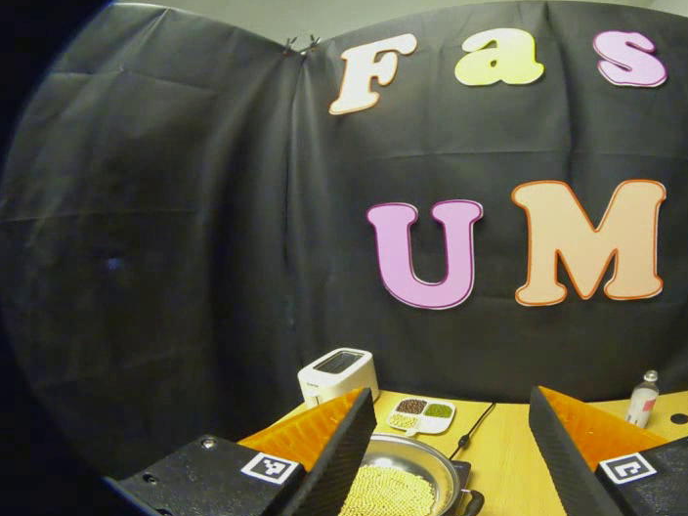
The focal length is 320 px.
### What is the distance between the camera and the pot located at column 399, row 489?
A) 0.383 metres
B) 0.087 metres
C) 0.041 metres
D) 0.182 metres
A)

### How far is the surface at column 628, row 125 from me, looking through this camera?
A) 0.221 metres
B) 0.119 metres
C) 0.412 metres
C)

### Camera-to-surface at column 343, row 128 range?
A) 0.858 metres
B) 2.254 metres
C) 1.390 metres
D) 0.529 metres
A)

